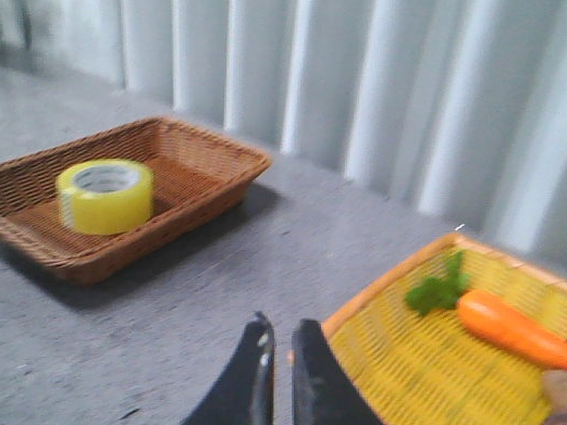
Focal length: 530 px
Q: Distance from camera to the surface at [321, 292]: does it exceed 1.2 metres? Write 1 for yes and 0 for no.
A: 0
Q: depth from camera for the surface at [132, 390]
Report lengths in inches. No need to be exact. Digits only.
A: 18
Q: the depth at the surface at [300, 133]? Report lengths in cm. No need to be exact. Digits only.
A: 89
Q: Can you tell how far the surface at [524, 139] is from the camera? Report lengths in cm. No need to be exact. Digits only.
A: 69
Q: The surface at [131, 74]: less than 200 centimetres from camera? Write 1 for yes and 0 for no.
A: 1
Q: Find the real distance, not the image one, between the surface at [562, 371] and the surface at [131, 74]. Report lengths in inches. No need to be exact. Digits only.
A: 36
